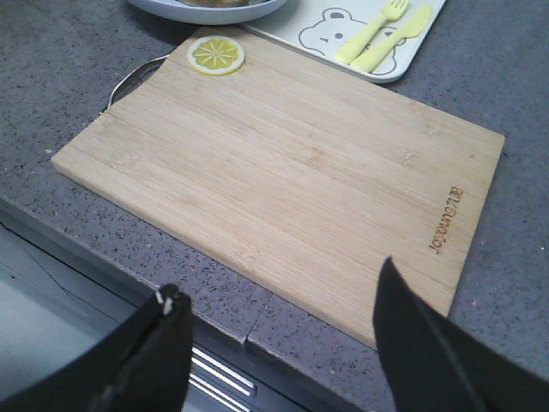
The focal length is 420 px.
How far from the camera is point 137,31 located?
1.543ft

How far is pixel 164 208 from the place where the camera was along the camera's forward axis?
13.06 inches

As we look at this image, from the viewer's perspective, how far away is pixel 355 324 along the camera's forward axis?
291 mm

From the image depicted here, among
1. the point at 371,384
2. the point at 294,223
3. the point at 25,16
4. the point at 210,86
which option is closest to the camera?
the point at 371,384

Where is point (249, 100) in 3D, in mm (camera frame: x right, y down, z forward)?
(-22, -90, 401)

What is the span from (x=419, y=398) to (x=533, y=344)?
28.2cm

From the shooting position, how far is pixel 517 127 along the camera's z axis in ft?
1.409

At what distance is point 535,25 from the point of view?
532mm

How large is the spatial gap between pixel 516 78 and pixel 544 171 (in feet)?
0.425

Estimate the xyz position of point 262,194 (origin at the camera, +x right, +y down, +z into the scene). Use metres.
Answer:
(-0.008, -0.001, 0.343)

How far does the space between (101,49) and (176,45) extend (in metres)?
0.077

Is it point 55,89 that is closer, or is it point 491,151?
point 491,151

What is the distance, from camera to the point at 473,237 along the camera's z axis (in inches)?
13.16

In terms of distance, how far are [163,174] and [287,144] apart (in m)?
0.110

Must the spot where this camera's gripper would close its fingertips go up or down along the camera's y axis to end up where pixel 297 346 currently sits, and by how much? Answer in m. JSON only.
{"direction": "down", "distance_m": 0.073}

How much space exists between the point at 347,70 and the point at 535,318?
0.279 metres

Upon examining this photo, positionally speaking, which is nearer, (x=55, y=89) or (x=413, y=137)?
(x=413, y=137)

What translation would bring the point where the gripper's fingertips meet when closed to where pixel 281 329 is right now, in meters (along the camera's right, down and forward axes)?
(0.004, 0.063, 0.184)

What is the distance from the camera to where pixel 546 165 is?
1.326 ft

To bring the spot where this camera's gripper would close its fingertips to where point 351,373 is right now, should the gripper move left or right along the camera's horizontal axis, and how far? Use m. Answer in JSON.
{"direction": "right", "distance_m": 0.051}

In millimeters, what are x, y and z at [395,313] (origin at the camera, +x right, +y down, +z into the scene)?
(28, 27, 96)

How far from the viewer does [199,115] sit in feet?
1.268

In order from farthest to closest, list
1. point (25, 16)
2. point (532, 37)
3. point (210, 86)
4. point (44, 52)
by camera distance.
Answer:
point (532, 37) → point (25, 16) → point (44, 52) → point (210, 86)

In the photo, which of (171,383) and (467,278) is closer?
(171,383)

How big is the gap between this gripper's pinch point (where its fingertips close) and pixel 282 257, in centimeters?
19.8

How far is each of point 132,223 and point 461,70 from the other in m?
0.383

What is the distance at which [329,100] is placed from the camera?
1.336 ft
